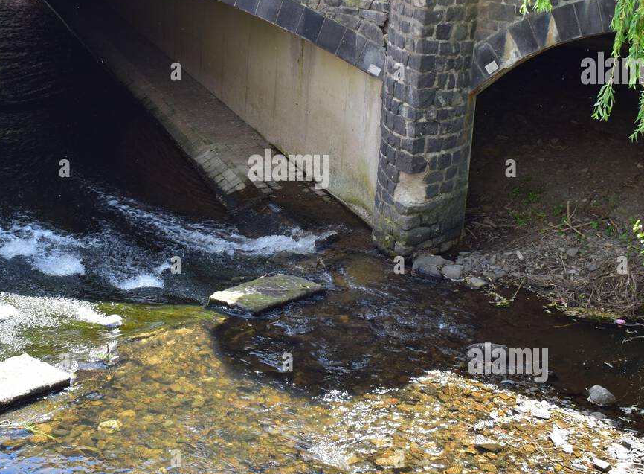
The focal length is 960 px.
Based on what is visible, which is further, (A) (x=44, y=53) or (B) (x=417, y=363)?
(A) (x=44, y=53)

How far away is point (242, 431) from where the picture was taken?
6.34m

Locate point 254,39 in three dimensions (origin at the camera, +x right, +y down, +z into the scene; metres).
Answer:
(-0.84, -2.47, 11.84)

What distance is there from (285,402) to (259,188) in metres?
4.41

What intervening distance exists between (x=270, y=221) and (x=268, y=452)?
172 inches

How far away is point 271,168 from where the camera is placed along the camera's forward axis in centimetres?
1131

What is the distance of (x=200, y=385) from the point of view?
6.89 m

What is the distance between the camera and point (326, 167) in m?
10.7

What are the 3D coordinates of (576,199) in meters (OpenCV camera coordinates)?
(2.61, -0.39, 9.89)

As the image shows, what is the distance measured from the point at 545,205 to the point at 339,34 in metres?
2.80

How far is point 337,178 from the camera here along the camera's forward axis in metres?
10.6

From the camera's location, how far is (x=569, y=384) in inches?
290

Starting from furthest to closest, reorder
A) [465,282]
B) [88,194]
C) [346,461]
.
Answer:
1. [88,194]
2. [465,282]
3. [346,461]

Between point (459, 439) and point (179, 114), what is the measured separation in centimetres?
739

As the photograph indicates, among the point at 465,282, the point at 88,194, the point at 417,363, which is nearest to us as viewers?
the point at 417,363

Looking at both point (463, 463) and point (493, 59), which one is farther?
point (493, 59)

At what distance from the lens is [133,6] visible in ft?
49.6

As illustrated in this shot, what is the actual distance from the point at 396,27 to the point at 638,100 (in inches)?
138

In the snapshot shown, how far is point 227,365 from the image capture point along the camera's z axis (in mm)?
7252

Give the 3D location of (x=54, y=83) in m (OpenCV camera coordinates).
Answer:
(-4.02, -2.30, 14.16)

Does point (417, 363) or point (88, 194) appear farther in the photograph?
point (88, 194)

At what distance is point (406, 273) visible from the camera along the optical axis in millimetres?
9129

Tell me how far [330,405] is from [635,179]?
4.72 metres
